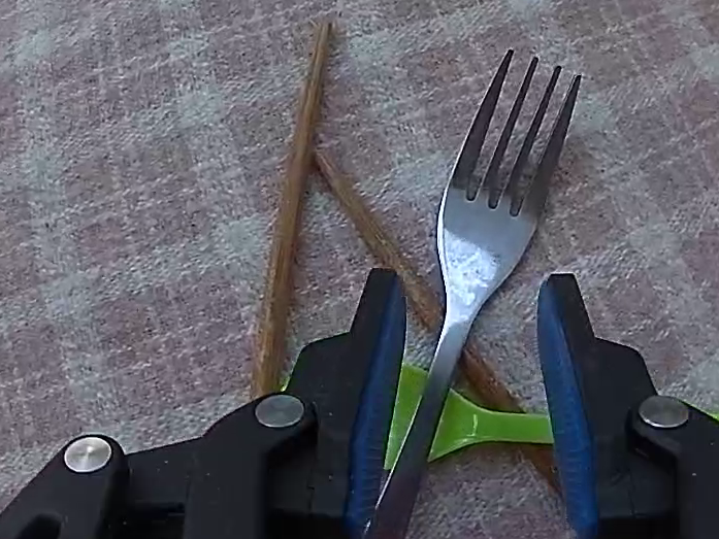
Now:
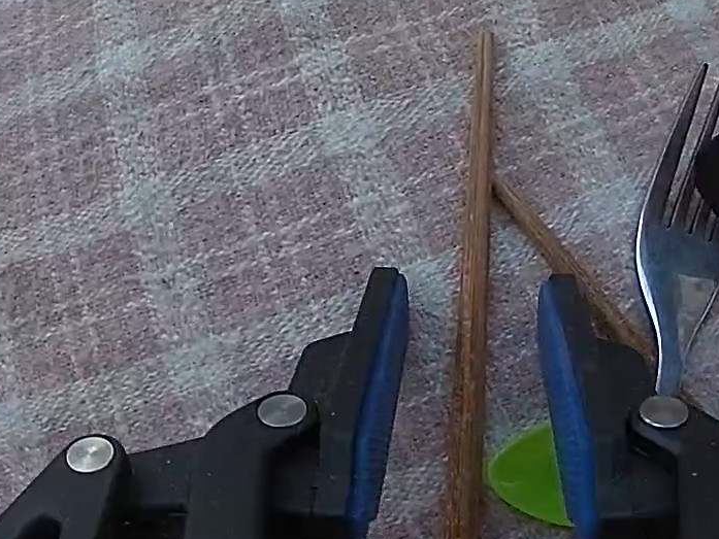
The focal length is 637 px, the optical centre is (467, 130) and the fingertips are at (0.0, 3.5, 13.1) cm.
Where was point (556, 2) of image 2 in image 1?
out of view
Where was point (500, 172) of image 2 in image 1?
[323, 145]
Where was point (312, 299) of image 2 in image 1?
[156, 245]
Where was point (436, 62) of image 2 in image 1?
[281, 49]
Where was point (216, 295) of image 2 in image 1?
[85, 239]
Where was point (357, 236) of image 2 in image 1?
[197, 195]
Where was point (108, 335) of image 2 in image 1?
[4, 268]
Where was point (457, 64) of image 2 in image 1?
[299, 51]
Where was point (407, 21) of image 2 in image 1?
[263, 13]
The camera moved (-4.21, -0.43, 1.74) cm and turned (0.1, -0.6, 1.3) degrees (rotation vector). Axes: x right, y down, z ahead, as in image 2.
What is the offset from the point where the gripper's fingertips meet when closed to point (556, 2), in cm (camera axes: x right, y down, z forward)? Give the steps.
Same point in image 1: out of view, so can't triangulate
Depth by eye ≈ 16.4 cm
Right of the camera = (x - centre x) × depth / focal length = (556 - 467) × 16.4 / 637 = 2.3 cm
Down from the camera = (y - centre y) × depth / focal length = (2 - 130) × 16.4 / 637 = -3.3 cm
Offset = (right, down, depth) - fingertips = (2.3, -3.3, 16.4) - (0.0, 3.5, 13.1) = (2.3, -6.8, 3.3) cm
Between the fingers? no
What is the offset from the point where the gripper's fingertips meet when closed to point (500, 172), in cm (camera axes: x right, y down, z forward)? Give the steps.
Same point in image 1: (323, 145)
Lens distortion: small
With the camera's turn undone = (323, 145) rotated by (-0.1, 0.6, -1.3) degrees = (330, 149)
Shift in x = 330 - 500 = -170 px
Pixels from centre = 330 - 467 = -137 px
Depth = (focal length × move right - pixels from centre × move ahead) / shift = (637 × (-4.21) - (-137) × 1.74) / (-170) = (-2681.77 - (-238.38)) / (-170) = -2443.39 / (-170) = 14.4 cm
Right of the camera = (x - centre x) × depth / focal length = (500 - 467) × 14.4 / 637 = 0.7 cm
Down from the camera = (y - centre y) × depth / focal length = (172 - 130) × 14.4 / 637 = 0.9 cm
Offset = (right, down, depth) - fingertips = (0.7, 0.9, 14.4) - (0.0, 3.5, 13.1) = (0.7, -2.6, 1.3) cm
Between the fingers? no
